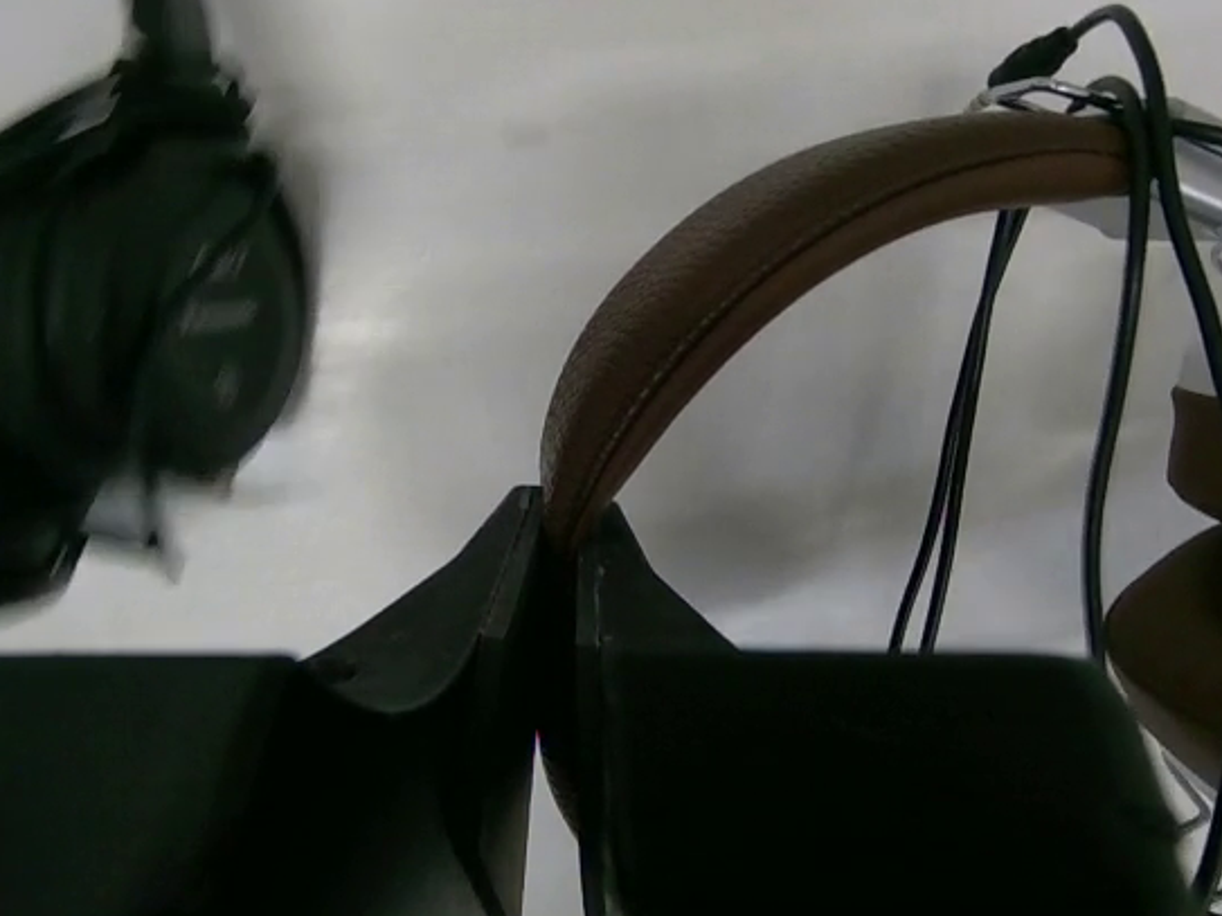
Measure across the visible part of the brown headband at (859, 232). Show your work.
Physical span ≈ 8.2 cm
Edge pixels: (543, 439), (1041, 115)
Span in pixels = √((1041 − 543)² + (439 − 115)²) = 594 px
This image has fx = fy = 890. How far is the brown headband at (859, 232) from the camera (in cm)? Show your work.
Depth = focal length × physical span ÷ span in pixels = 890 × 8.2 ÷ 594 = 12.3 cm
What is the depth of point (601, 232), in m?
0.22
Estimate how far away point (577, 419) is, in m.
0.12
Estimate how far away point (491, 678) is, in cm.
7.3
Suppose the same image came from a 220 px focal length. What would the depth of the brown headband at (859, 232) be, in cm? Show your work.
Depth = focal length × physical span ÷ span in pixels = 220 × 8.2 ÷ 594 = 3.0 cm
